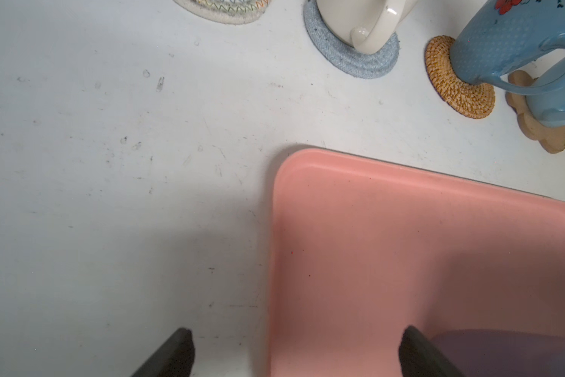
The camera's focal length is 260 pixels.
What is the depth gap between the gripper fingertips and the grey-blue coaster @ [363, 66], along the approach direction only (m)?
about 0.209 metres
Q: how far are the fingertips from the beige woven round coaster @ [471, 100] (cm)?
about 32.5 centimetres
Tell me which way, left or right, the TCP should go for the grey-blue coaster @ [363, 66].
right
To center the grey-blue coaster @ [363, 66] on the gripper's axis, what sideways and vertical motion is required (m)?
0.066 metres to the right and 0.079 metres up
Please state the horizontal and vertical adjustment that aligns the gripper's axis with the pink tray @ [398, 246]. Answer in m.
0.083 metres to the right and 0.039 metres down
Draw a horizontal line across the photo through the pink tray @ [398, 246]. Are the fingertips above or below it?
below
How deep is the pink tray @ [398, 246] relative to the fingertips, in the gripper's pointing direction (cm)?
about 10.1 centimetres
